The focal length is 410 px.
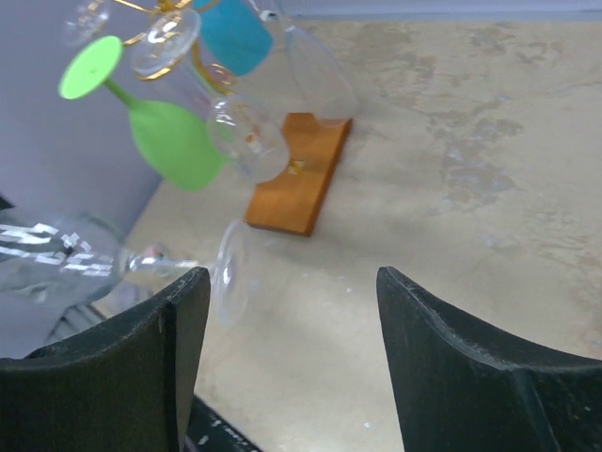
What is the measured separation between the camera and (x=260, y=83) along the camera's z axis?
2.704 ft

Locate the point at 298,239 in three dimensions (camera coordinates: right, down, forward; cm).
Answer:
(-0.4, 2.1, 62.2)

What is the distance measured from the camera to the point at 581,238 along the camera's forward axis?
0.45m

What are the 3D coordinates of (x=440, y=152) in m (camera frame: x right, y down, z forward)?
(0.196, -0.104, 0.576)

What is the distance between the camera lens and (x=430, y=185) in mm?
562

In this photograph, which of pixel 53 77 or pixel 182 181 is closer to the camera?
pixel 182 181

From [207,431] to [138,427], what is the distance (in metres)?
0.54

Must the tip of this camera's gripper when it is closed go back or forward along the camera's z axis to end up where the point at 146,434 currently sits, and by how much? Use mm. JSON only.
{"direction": "back", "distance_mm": 64}

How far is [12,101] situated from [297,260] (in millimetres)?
508

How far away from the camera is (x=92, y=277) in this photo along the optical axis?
27.6 cm

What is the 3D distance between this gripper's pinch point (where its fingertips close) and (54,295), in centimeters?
21.9

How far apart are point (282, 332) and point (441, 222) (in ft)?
0.86

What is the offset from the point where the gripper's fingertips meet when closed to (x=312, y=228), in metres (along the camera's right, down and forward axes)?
(0.020, -0.014, 0.465)

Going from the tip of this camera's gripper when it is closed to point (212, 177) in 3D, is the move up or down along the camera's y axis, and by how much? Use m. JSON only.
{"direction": "up", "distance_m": 0.075}

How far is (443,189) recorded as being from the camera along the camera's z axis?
550 millimetres

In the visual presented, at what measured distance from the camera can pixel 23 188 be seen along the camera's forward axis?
675 millimetres

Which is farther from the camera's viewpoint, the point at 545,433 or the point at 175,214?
the point at 175,214

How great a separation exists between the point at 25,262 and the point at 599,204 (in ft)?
1.82

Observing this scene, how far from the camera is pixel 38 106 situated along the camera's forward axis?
2.162 ft

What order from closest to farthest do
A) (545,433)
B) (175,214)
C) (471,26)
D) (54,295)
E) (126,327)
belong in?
(545,433), (126,327), (54,295), (471,26), (175,214)

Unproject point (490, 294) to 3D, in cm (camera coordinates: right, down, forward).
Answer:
(21.8, 7.9, 46.9)

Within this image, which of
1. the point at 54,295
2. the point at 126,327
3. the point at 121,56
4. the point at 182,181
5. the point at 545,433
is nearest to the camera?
the point at 545,433

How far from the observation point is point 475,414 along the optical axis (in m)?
0.07

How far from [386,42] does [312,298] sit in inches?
18.16

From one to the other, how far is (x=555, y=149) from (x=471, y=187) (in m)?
0.11

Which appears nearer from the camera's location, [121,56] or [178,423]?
[178,423]

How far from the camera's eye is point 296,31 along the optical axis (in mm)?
424
